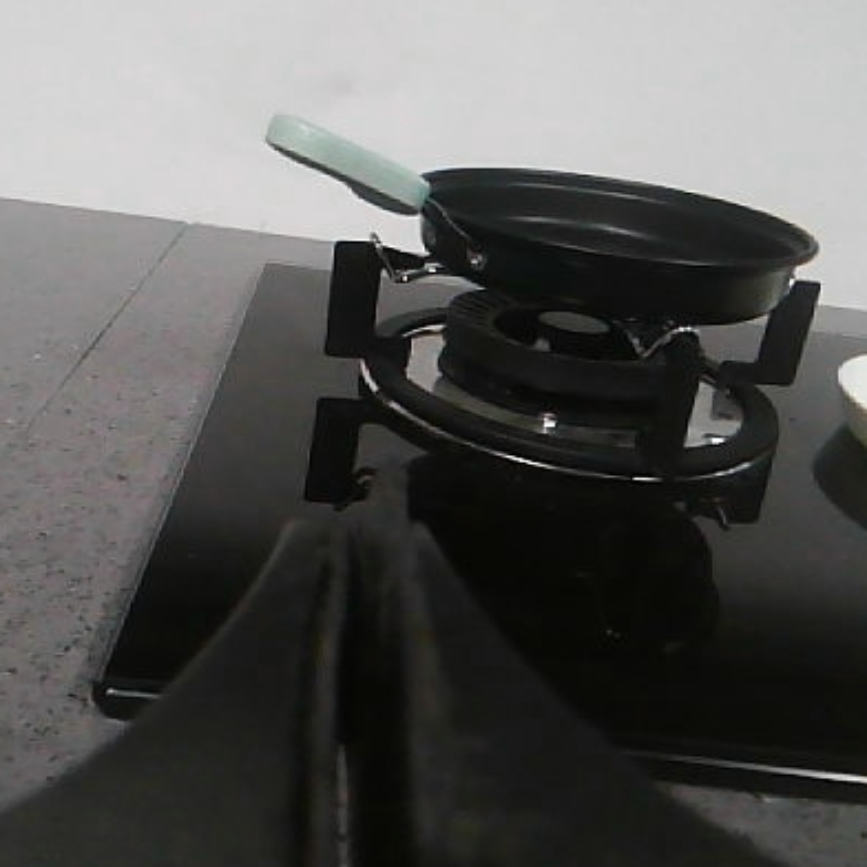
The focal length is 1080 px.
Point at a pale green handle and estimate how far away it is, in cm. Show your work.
Location: (381, 180)
Edge pixels: (269, 124), (424, 202)
Apparent size = sqrt((424 - 269)^2 + (202 - 124)^2) = 174 px
True size: about 6.0 cm
Distance from the camera = focal length * true size / apparent size = 1080 * 6.0 / 174 = 37.2 cm
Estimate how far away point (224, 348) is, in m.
0.500
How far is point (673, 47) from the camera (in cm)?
69.4
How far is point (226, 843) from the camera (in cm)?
6.1
